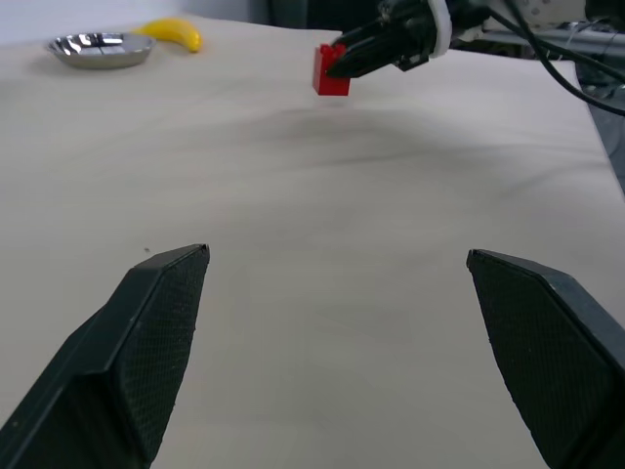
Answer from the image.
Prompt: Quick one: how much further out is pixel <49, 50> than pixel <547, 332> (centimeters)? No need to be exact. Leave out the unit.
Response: 46

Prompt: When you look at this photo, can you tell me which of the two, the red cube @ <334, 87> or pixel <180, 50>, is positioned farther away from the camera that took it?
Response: pixel <180, 50>

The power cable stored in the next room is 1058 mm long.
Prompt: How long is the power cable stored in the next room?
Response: 1058 mm

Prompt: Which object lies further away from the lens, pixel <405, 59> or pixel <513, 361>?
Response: pixel <405, 59>

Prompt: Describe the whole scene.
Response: A wide, pale tabletop fills most of the view, with two dark gripper fingers reaching in from the lower left and lower right. Near the top, another black robotic gripper with cables holds a red block just above the table. A shiny metal bowl and a yellow banana sit at the far left of the table.

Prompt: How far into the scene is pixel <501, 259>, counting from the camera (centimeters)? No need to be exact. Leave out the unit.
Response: 9

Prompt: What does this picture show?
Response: It shows a pale table seen from between two dark gripper fingers, with a second robotic gripper holding a red block and a bowl and banana in the background.

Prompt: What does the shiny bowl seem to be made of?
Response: Metal

